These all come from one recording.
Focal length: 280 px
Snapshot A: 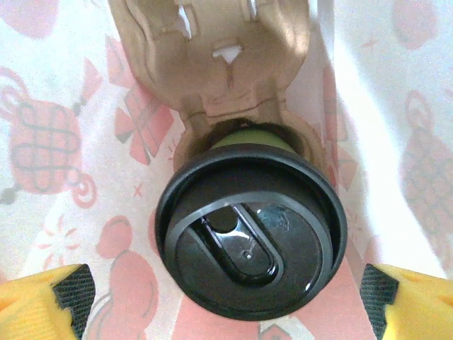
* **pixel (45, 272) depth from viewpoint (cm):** 8
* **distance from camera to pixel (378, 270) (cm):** 8
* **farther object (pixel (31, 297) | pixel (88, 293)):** pixel (88, 293)
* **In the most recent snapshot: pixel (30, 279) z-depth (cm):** 8
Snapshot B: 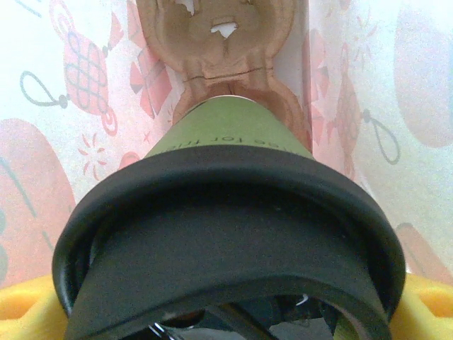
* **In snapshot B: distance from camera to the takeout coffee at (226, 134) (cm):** 8
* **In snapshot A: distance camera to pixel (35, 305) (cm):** 7
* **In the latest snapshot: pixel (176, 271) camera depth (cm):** 5
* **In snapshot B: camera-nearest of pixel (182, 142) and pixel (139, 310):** pixel (139, 310)
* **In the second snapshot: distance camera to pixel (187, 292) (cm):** 5
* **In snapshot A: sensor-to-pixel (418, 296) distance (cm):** 7
